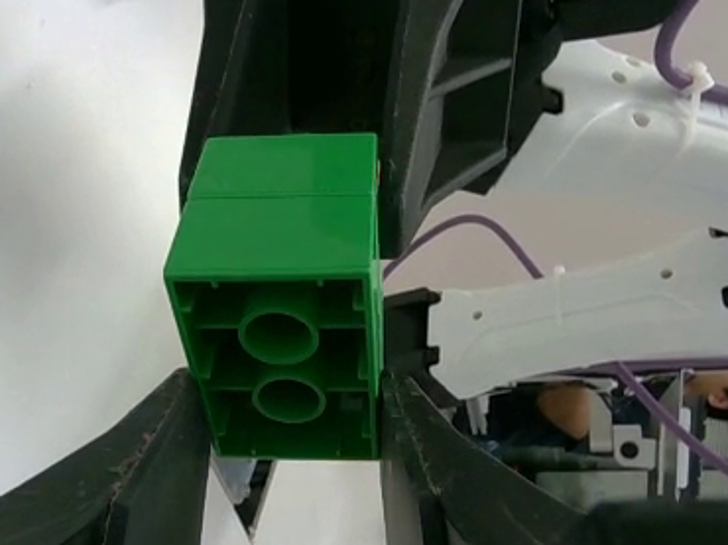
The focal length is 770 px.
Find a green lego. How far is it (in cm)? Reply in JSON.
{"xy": [274, 270], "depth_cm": 11.5}
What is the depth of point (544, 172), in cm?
33.8
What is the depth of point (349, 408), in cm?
14.5
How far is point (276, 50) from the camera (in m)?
0.185
